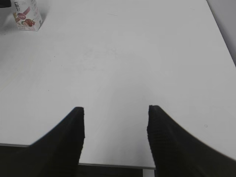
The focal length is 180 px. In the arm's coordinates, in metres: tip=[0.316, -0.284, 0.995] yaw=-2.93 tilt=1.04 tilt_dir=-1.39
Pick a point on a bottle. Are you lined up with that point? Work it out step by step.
Bottle: pixel (27, 16)
Spot straight below the gripper: (109, 174)
Offset right in the picture ≈ -0.205 m
Offset up in the picture ≈ 0.345 m
Picture right, in the arm's axes = (cos(yaw), sin(yaw)) = (cos(-2.93), sin(-2.93)) = (-0.978, -0.210)
Picture up, in the arm's axes = (-sin(yaw), cos(yaw)) = (0.210, -0.978)
Move = offset right × picture right + offset up × picture up = -0.205 × (-0.978, -0.210) + 0.345 × (0.210, -0.978) = (0.273, -0.294) m
Target = tip + move = (0.316, -0.284) + (0.273, -0.294) = (0.589, -0.578) m
Distance to move = √(0.273² + (-0.294)²) = 0.401 m
Lined up (within 0.02 m)? 0.401 ≥ 0.02, so no
